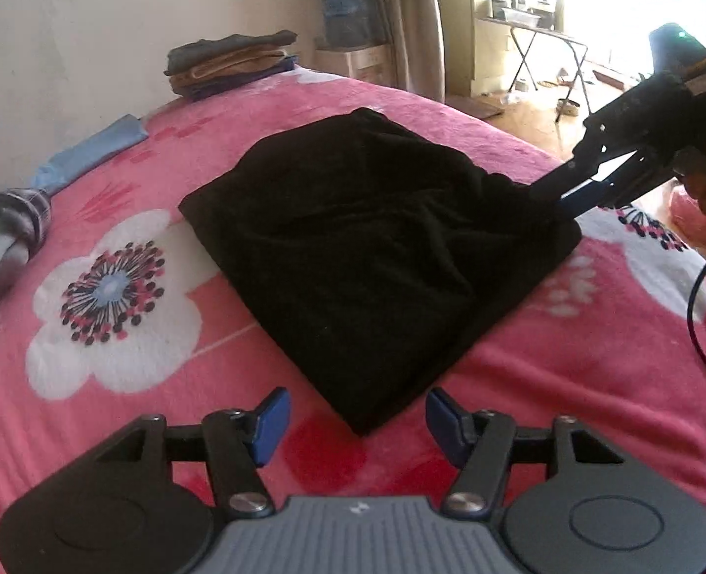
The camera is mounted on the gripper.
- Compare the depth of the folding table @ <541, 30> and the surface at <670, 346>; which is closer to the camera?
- Depth-wise, of the folding table @ <541, 30> and the surface at <670, 346>, the nearer is the surface at <670, 346>.
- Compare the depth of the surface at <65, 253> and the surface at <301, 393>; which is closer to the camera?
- Depth-wise, of the surface at <65, 253> and the surface at <301, 393>, the nearer is the surface at <301, 393>.
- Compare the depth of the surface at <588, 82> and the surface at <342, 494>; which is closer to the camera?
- Depth-wise, of the surface at <588, 82> and the surface at <342, 494>, the nearer is the surface at <342, 494>.
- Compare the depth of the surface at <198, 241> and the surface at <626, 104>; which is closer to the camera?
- Depth-wise, of the surface at <198, 241> and the surface at <626, 104>, the nearer is the surface at <626, 104>.
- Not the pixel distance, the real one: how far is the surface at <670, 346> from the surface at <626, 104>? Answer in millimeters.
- Measured in 3D, the distance from the surface at <670, 346> to the surface at <626, 104> is 166 mm.
